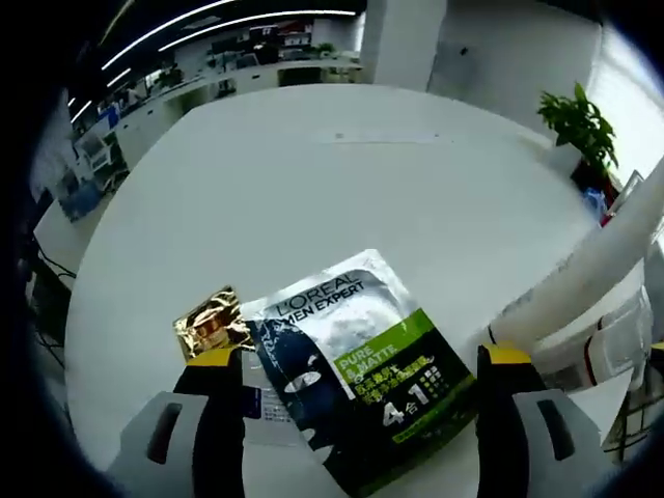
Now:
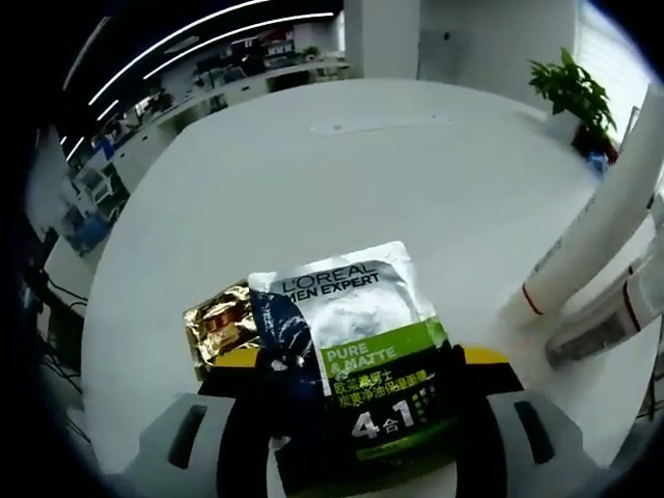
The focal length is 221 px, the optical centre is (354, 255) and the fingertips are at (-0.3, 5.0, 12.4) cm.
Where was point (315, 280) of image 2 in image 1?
[307, 298]
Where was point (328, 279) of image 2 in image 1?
[318, 295]
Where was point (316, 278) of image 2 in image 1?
[307, 296]
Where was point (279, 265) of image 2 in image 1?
[266, 277]
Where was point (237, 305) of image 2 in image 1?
[224, 310]
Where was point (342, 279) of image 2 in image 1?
[332, 292]
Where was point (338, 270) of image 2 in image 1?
[325, 284]
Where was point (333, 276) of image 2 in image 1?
[322, 291]
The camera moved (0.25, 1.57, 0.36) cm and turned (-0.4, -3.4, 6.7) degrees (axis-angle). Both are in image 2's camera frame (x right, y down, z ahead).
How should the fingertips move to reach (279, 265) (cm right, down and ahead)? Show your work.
Match in image 1: (266, 277)
Lens distortion: too large to triangulate
Depth by eye ≈ 16.1 cm
Right of the camera ≈ -5.7 cm
Down from the camera ≈ 0.7 cm
Offset = (right, down, depth) - fingertips = (-5.7, 0.7, 16.1) - (-0.3, 5.0, 12.4) = (-5.4, -4.3, 3.7) cm
Between the fingers? no
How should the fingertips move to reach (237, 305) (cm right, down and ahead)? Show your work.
Match in image 1: (224, 310)
Lens distortion: too large to triangulate
Depth by eye ≈ 13.8 cm
Right of the camera ≈ -8.3 cm
Down from the camera ≈ 3.5 cm
Offset = (right, down, depth) - fingertips = (-8.3, 3.5, 13.8) - (-0.3, 5.0, 12.4) = (-8.0, -1.5, 1.4) cm
Between the fingers? no
